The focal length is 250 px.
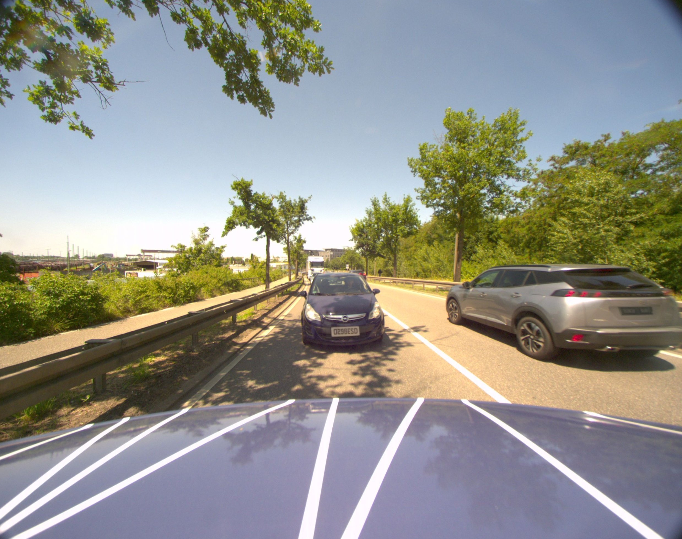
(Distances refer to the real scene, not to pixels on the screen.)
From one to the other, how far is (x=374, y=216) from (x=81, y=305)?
22980 mm

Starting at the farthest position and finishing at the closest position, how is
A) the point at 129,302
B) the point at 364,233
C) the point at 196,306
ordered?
the point at 364,233
the point at 196,306
the point at 129,302

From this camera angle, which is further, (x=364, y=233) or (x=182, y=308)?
(x=364, y=233)

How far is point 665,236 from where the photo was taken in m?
14.2

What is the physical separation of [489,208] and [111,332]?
1888 cm

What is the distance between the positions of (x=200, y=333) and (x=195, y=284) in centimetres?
845

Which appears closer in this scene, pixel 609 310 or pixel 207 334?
pixel 609 310

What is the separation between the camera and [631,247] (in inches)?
539

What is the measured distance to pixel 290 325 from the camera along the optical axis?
301 inches

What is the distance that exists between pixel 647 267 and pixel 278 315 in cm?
1821

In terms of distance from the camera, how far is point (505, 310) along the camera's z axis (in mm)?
4652

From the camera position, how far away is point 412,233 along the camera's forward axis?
2388cm

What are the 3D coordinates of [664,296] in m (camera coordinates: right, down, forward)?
(3.31, 0.28, 2.63)

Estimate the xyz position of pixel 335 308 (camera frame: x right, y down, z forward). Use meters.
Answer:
(-0.11, 0.78, 5.06)

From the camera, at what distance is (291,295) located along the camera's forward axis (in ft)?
50.2

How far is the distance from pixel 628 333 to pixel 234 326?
7255mm

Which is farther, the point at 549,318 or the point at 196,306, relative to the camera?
the point at 196,306

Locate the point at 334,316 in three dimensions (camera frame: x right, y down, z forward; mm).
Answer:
(-129, 883, 4710)

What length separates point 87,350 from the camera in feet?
16.2

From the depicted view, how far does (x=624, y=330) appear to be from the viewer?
2.80 metres

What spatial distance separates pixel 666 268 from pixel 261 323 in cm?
2363

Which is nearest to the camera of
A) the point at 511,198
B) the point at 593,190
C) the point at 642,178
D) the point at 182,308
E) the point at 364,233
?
the point at 182,308

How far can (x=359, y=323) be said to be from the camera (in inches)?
183
